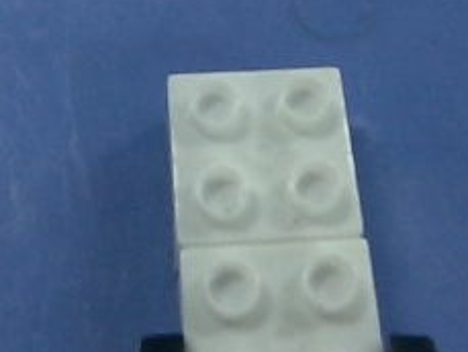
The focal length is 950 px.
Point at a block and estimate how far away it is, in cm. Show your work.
Pixel: (260, 136)
Edge pixels: (171, 161), (351, 150)
Size in pixels = √((351 - 171)² + (161 - 150)²) = 180 px
Real size ≈ 3.2 cm
Distance = focal length · real size / size in pixels = 950 · 3.2 / 180 = 16.9 cm
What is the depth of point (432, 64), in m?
0.200
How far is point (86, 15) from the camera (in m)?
0.202
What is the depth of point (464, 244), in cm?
18.2
